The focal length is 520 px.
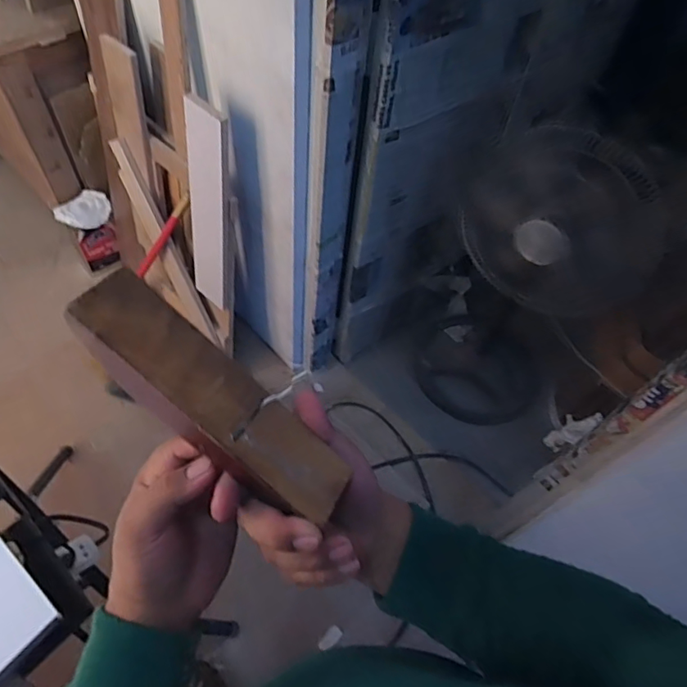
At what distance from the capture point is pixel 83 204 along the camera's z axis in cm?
162.7

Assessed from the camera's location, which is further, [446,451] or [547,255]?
[446,451]

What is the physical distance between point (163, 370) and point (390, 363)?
139.6 cm

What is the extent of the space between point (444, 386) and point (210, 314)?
0.753m

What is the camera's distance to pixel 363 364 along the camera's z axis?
1665 mm

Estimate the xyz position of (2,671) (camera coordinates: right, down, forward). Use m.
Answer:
(-0.328, 0.313, 0.497)

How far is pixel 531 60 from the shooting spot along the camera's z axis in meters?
1.129

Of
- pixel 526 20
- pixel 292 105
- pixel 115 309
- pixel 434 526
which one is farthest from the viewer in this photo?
pixel 526 20

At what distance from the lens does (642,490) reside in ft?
2.910

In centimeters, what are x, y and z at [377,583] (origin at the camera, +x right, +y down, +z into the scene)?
(2.5, 17.8, 39.5)

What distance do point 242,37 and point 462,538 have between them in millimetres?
899

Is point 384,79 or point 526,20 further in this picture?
point 526,20

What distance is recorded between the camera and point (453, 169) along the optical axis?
46.32 inches

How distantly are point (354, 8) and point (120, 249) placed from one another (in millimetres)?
1192

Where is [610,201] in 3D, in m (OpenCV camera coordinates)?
(0.501, -0.268, 0.988)

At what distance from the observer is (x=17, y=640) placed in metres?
0.511

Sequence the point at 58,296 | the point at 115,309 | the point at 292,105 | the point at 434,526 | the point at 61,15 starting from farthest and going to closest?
1. the point at 58,296
2. the point at 61,15
3. the point at 292,105
4. the point at 434,526
5. the point at 115,309

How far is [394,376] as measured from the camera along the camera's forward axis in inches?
65.39

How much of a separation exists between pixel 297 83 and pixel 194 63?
0.299 meters

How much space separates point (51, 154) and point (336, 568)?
66.17 inches

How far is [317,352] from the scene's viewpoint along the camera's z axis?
1.570 metres

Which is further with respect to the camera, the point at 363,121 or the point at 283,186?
the point at 283,186

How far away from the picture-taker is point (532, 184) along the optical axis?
3.584 ft
